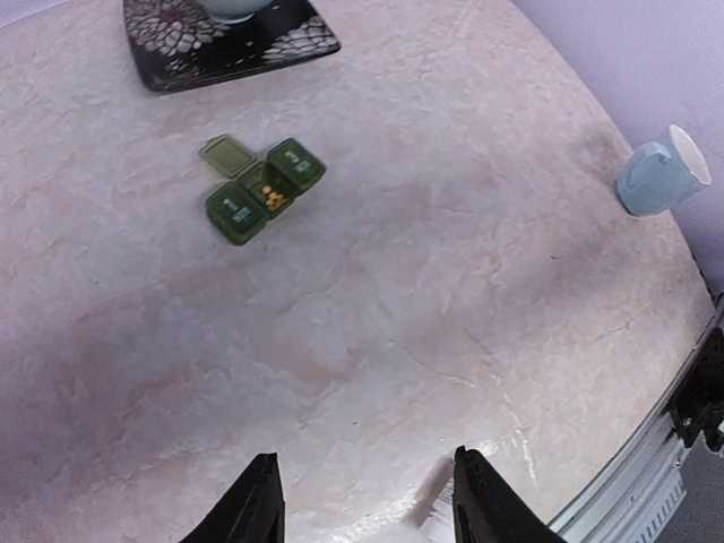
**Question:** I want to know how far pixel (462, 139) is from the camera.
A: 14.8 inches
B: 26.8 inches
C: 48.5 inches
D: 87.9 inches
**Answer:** A: 14.8 inches

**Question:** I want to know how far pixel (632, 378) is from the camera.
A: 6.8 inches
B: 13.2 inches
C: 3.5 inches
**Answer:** B: 13.2 inches

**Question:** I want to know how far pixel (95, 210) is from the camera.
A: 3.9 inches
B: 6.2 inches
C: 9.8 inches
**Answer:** C: 9.8 inches

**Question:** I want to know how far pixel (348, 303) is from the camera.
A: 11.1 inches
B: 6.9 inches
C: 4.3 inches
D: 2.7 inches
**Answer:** A: 11.1 inches

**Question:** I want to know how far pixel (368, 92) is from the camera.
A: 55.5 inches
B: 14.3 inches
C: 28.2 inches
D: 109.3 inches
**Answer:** B: 14.3 inches

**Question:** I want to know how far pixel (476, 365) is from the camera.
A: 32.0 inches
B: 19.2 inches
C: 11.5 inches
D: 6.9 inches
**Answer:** C: 11.5 inches

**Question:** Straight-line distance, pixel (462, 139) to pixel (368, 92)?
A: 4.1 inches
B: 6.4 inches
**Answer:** A: 4.1 inches

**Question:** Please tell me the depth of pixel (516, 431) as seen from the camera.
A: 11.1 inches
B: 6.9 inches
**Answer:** A: 11.1 inches

